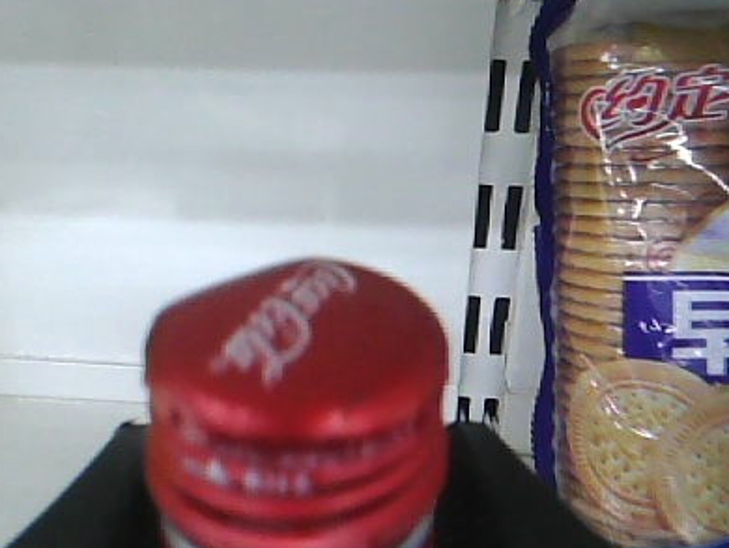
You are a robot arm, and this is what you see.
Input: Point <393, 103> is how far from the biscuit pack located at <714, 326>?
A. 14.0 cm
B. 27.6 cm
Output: A
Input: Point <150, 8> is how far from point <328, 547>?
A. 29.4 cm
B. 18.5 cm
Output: A
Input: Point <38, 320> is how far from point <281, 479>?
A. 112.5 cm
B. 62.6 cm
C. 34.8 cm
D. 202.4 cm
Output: C
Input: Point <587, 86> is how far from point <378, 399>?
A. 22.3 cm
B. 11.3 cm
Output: A
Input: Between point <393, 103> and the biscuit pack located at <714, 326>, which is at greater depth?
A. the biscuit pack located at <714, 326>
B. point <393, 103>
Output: B
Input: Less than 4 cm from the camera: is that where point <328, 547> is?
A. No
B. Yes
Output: A
